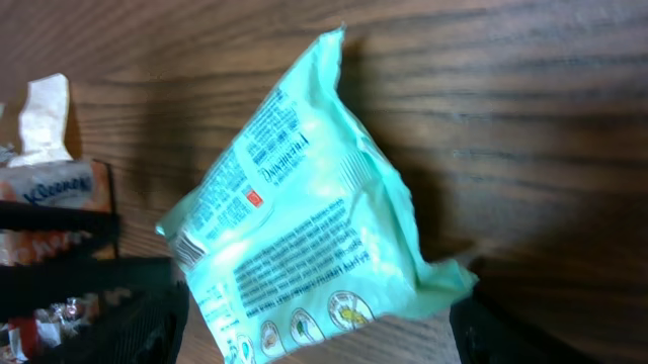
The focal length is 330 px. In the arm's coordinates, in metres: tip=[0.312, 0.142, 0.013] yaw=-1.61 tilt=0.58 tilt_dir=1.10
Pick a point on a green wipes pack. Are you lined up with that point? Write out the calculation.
Green wipes pack: at (291, 234)
Going straight down, the gripper lands at: (320, 301)
Gap right in the picture ≈ -0.011 m
Gap up in the picture ≈ 0.019 m
Picture right, in the arm's axes = (cos(yaw), sin(yaw)) = (cos(-1.61), sin(-1.61)) = (-0.039, -0.999)
Picture up, in the arm's axes = (-sin(yaw), cos(yaw)) = (0.999, -0.039)
Move = gap right · picture right + gap up · picture up = -0.011 · (-0.039, -0.999) + 0.019 · (0.999, -0.039) = (0.019, 0.010) m
Goal = tip + move = (0.312, 0.142) + (0.019, 0.010) = (0.331, 0.152) m
Length of the move = √(0.019² + 0.010²) = 0.021 m
Lined up (within 0.02 m)? 0.021 ≥ 0.02, so no
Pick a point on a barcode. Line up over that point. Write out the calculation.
Barcode: at (189, 253)
Going straight down, the gripper lands at: (320, 301)
Gap right in the picture ≈ -0.059 m
Gap up in the picture ≈ 0.001 m
Picture right, in the arm's axes = (cos(yaw), sin(yaw)) = (cos(-1.61), sin(-1.61)) = (-0.039, -0.999)
Picture up, in the arm's axes = (-sin(yaw), cos(yaw)) = (0.999, -0.039)
Move = gap right · picture right + gap up · picture up = -0.059 · (-0.039, -0.999) + 0.001 · (0.999, -0.039) = (0.003, 0.059) m
Goal = tip + move = (0.312, 0.142) + (0.003, 0.059) = (0.315, 0.201) m
Length of the move = √(0.003² + 0.059²) = 0.059 m
Lined up before moving (within 0.02 m)? 0.059 ≥ 0.02, so no
